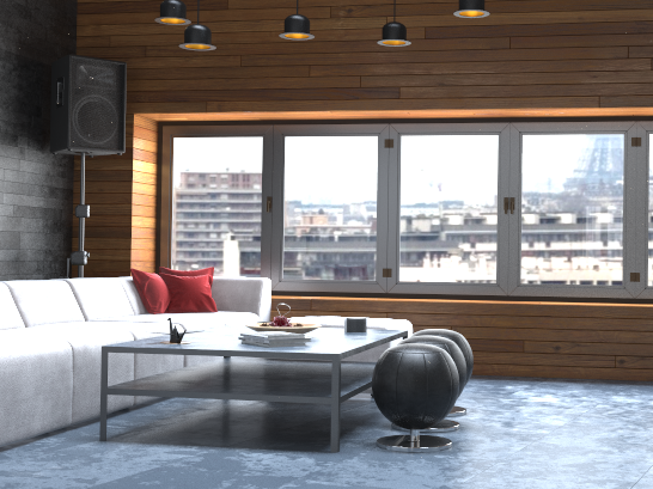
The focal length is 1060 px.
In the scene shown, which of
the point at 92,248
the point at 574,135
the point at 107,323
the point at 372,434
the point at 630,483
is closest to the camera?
the point at 630,483

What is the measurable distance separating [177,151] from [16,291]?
301 centimetres

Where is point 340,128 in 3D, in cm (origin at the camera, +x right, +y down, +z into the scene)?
(11, -93, 850)

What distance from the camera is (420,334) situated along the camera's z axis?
5.78 metres

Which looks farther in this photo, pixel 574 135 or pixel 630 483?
pixel 574 135

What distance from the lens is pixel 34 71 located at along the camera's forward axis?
801 cm

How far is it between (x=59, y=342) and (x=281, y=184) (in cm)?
373

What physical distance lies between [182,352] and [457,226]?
12.7 ft

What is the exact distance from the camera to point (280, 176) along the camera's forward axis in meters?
8.62

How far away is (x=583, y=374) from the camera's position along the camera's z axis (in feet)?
24.7

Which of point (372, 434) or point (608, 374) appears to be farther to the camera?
point (608, 374)

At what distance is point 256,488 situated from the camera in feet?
12.9

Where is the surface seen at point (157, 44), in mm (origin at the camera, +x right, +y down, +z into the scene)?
(-1320, -1567, 8427)

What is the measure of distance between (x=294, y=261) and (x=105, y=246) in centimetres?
149

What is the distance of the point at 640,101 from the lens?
24.4 feet

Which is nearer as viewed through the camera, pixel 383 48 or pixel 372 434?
pixel 372 434

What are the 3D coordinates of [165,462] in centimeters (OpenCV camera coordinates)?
(-66, 89, 443)

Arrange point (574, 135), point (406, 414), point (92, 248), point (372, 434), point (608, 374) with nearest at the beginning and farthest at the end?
point (406, 414) → point (372, 434) → point (608, 374) → point (574, 135) → point (92, 248)

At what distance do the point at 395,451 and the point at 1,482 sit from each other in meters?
1.63

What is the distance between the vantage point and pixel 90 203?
8.57m

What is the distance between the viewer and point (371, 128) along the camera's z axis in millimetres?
8434

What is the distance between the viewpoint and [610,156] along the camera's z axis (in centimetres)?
796

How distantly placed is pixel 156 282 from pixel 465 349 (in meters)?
2.70
